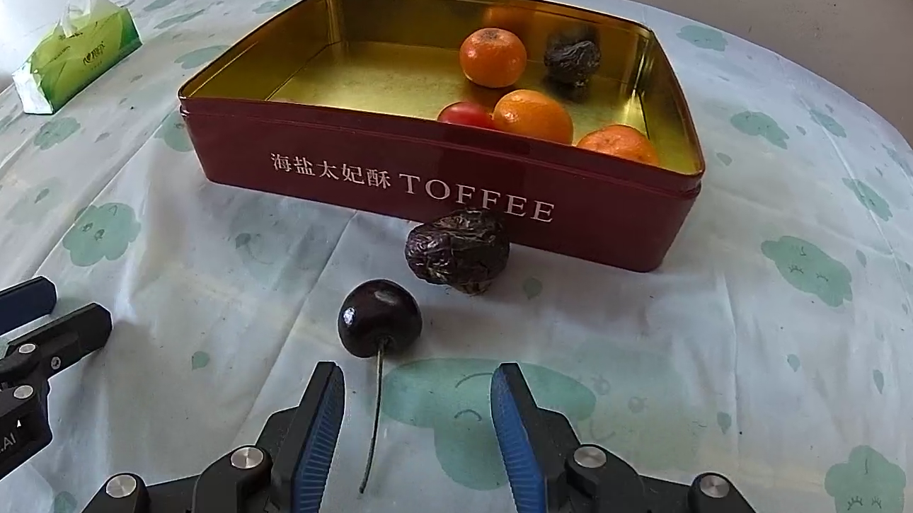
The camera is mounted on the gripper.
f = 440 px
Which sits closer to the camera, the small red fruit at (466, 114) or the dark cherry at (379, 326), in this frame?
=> dark cherry
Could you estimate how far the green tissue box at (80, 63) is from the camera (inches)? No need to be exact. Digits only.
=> 12
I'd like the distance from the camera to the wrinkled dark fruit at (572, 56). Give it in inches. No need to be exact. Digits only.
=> 9
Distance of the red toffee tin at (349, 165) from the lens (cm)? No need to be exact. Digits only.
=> 17
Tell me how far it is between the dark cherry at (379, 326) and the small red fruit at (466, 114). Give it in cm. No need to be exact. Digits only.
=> 11
